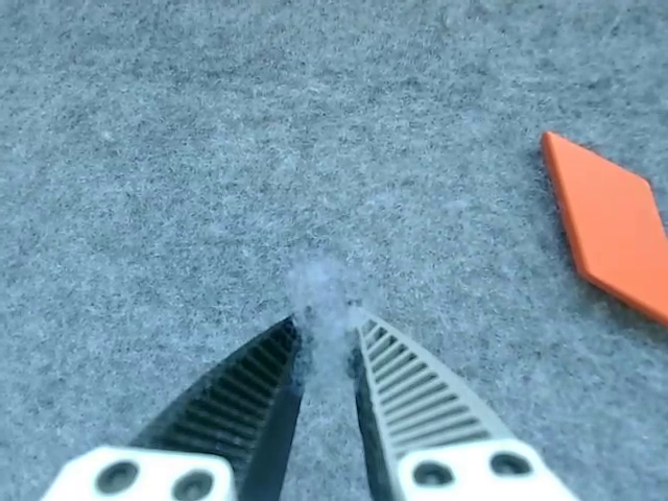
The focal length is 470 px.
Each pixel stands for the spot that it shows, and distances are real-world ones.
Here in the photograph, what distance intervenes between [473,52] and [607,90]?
0.048m

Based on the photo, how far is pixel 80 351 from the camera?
0.182 metres

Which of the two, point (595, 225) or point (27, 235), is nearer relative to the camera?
point (595, 225)

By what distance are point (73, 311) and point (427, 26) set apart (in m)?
0.175

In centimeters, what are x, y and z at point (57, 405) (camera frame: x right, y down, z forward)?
(-10.4, 5.8, 17.9)

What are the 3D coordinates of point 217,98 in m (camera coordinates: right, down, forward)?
(-0.047, -0.062, 0.192)

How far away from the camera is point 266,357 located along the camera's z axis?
0.110 metres

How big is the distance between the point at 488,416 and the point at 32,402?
0.175 metres

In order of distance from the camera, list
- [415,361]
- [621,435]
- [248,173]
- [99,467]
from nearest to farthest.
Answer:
[99,467], [415,361], [621,435], [248,173]

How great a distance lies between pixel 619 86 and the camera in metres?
0.161

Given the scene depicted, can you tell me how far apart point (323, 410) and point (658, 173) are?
13.5 cm

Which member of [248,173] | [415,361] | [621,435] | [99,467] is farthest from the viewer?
[248,173]

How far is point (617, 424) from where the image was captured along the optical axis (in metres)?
0.142

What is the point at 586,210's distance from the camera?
146 mm

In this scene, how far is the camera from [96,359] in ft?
0.592

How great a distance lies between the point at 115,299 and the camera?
0.184 meters

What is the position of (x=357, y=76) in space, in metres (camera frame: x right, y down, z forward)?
(0.009, -0.067, 0.181)

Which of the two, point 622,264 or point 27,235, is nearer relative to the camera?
point 622,264

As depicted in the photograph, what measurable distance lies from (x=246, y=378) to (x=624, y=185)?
0.126 metres

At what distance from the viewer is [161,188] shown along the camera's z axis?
7.45 inches

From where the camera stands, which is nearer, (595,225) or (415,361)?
(415,361)

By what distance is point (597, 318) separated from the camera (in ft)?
0.490
